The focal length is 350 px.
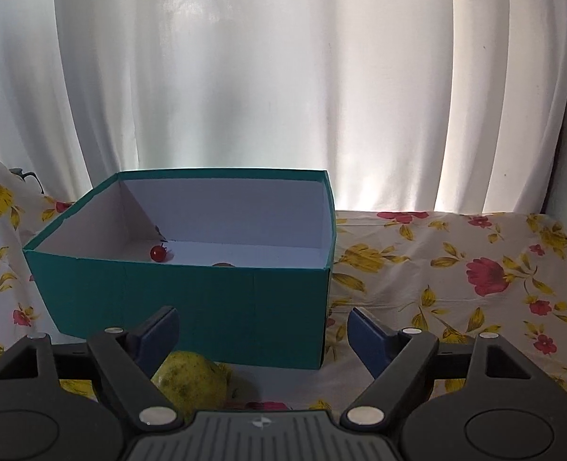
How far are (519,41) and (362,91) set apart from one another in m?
0.274

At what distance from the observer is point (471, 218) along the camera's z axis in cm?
53.6

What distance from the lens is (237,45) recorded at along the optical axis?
1.458 feet

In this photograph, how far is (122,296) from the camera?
10.67 inches

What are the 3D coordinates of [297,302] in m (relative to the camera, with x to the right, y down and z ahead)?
(0.011, 0.053, 0.256)

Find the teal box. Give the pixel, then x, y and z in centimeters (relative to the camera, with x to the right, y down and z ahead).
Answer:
[186,308], at (-7.7, 6.2, 26.8)

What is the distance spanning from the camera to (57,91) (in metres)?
0.514

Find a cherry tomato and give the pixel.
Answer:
(158,252)

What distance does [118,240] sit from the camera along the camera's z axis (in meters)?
0.456

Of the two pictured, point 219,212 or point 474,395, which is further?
point 219,212

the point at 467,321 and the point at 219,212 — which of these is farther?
the point at 219,212

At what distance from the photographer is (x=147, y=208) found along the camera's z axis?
464mm

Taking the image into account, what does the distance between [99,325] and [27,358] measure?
10.26 inches

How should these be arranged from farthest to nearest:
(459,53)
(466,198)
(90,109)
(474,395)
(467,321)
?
(466,198), (90,109), (459,53), (467,321), (474,395)

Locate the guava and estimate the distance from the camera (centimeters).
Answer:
[193, 379], 22.4 centimeters

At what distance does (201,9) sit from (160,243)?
0.340 m

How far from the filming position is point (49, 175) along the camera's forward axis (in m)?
0.576

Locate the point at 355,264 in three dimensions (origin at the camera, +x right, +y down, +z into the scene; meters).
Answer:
(0.090, 0.042, 0.436)

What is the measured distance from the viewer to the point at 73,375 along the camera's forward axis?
7.8 cm

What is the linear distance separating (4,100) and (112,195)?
0.353 m
